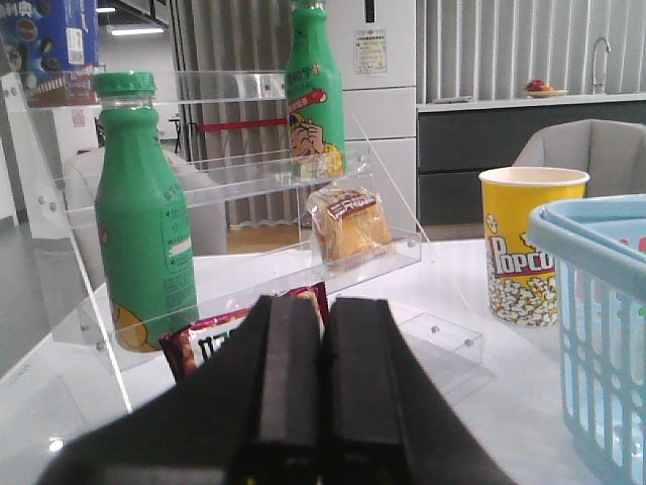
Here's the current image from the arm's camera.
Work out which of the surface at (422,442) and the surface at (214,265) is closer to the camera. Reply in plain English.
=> The surface at (422,442), by the look of it.
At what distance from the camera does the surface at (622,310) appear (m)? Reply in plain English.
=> The camera is 0.298 m from the surface at (622,310).
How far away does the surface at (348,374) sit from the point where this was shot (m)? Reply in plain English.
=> It's 0.084 m away.
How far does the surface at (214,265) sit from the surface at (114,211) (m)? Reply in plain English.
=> That's roughly 0.556 m.
